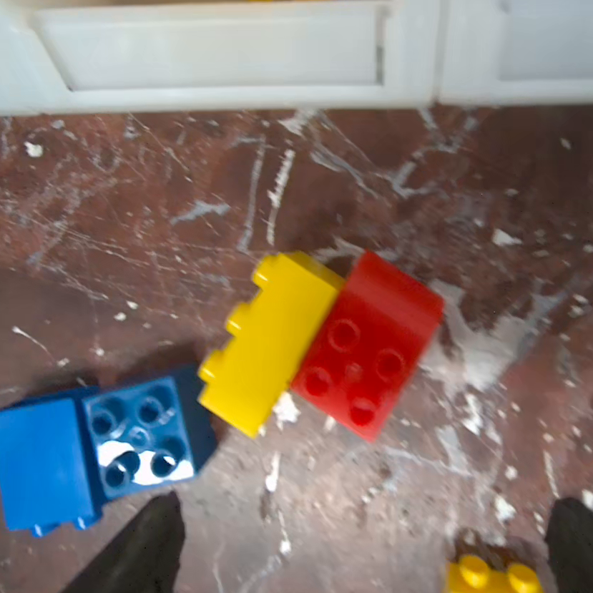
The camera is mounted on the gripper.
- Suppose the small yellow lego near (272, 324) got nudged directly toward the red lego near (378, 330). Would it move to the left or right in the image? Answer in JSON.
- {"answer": "right"}
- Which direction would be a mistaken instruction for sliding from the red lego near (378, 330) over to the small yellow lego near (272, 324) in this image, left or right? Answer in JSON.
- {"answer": "right"}
